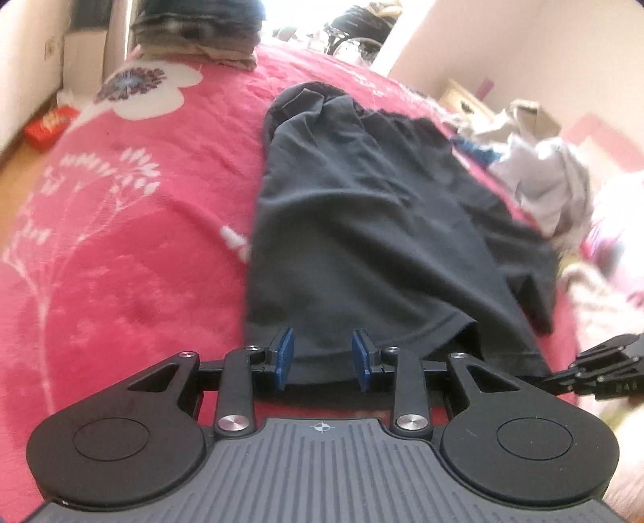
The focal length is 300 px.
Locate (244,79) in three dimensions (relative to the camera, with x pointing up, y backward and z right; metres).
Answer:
(0.294, -0.403, -0.127)

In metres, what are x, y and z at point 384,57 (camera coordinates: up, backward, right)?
(1.247, -1.480, 0.364)

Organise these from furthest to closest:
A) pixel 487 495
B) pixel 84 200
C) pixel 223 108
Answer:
pixel 223 108 > pixel 84 200 > pixel 487 495

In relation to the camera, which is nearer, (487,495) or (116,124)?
(487,495)

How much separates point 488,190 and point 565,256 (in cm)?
31.6

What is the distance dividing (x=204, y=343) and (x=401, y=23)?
1.98 meters

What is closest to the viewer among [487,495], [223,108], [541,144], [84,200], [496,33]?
[487,495]

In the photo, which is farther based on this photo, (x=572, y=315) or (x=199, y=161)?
(x=572, y=315)

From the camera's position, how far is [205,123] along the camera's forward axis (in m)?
0.29

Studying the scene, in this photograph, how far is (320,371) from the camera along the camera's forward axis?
17.0 centimetres

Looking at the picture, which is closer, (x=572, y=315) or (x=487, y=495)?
(x=487, y=495)

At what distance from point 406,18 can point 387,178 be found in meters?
1.74

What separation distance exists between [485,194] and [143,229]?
0.54 m

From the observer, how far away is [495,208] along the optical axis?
478 mm

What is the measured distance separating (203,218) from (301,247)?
0.08 meters

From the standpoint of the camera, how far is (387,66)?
147.1cm

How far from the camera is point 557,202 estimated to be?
2.036ft

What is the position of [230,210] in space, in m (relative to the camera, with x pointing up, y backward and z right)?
(0.044, -0.234, -0.077)

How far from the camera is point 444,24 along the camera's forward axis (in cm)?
123.0

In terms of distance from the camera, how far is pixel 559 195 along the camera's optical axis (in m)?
0.62

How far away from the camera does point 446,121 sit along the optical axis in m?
0.80

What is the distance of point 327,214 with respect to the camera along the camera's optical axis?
0.24 m

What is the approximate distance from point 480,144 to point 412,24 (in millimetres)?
1157
